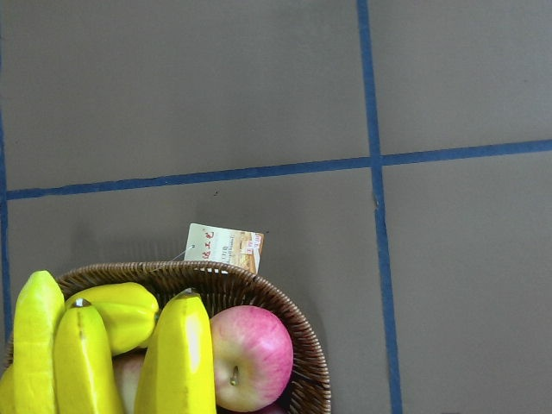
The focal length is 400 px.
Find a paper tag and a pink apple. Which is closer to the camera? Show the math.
Paper tag: at (236, 247), depth: about 38.3 cm
Pink apple: at (252, 341), depth: about 31.1 cm
Comparison: 31.1 < 38.3
Answer: pink apple
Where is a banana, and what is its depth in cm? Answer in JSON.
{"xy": [177, 375], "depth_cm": 28.7}
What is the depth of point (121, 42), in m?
0.423
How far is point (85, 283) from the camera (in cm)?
38.5
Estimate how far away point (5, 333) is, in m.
0.434
